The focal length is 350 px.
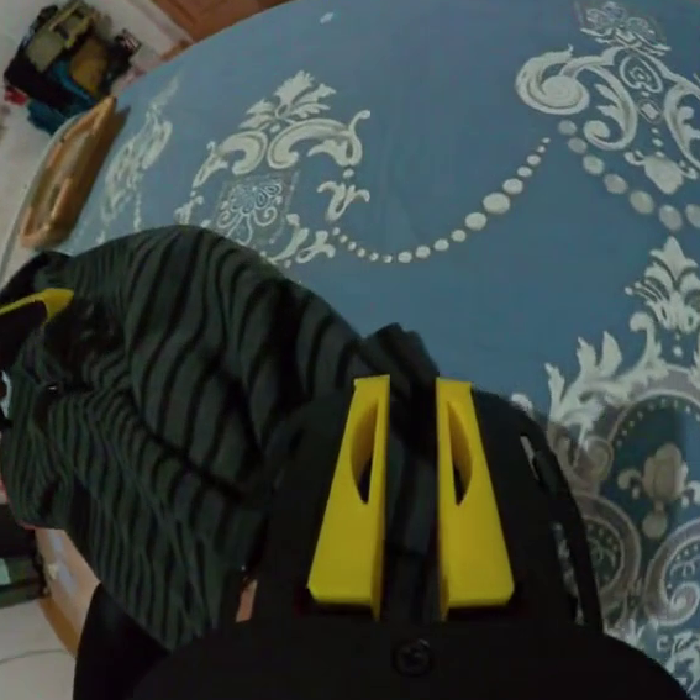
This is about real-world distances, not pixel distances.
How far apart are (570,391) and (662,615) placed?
18.2 cm

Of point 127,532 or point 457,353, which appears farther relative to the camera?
point 127,532

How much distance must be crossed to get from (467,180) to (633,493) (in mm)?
263

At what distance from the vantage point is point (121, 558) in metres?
0.343

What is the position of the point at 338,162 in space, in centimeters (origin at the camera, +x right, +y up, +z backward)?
(-1.6, 18.3, -31.9)

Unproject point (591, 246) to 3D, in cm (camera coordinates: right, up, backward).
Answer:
(16.6, 7.9, -20.1)

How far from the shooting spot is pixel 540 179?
227mm

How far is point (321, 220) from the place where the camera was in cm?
31.1

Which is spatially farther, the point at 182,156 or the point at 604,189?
the point at 182,156

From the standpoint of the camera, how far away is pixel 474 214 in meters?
0.246

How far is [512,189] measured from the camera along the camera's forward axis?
0.236m

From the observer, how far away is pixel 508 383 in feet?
0.690

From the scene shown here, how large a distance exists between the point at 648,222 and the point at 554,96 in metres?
0.151

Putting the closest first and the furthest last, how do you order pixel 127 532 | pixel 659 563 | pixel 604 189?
pixel 659 563 < pixel 604 189 < pixel 127 532

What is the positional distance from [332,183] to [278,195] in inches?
2.54

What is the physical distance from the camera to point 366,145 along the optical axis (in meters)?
0.309

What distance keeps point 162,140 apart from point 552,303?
66.2cm

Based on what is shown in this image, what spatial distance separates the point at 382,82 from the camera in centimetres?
32.1

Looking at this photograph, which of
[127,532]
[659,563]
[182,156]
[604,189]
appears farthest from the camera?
[182,156]

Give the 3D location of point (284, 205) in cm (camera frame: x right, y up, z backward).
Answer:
(-6.9, 14.5, -33.8)

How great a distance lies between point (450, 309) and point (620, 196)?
163 millimetres

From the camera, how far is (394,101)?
30.7 cm

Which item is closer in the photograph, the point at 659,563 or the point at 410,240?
the point at 659,563
